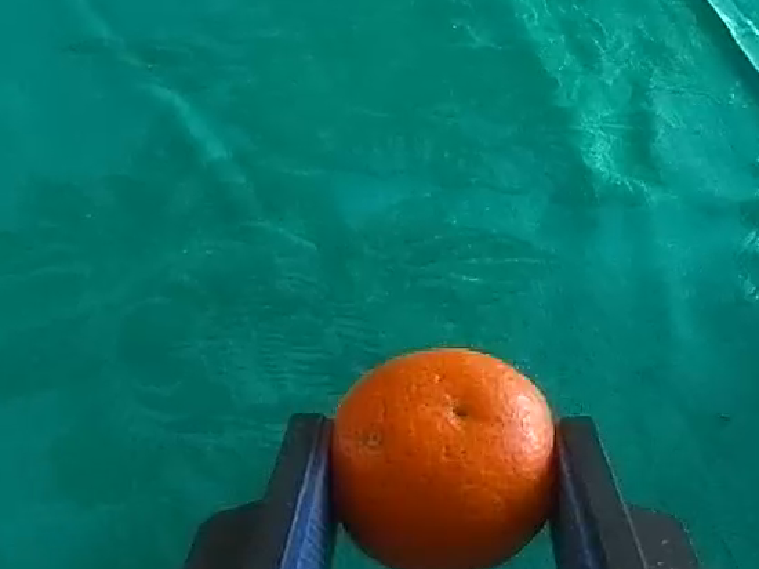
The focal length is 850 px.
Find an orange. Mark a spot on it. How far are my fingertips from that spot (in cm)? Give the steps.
Where the fingertips would meet: pixel (434, 445), depth: about 13.1 cm
Orange: pixel (443, 439), depth: about 10.5 cm
Ahead = object depth - fingertip depth = 10.5 - 13.1 = -2.6 cm
Right of the fingertips: about 0.1 cm
Down from the fingertips: about -0.7 cm
Total distance = sqrt(ahead^2 + right^2 + down^2) = sqrt((-2.6)^2 + 0.1^2 + (-0.7)^2) = 2.7 cm
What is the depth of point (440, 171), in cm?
17.9
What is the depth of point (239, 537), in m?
0.092
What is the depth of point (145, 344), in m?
0.151
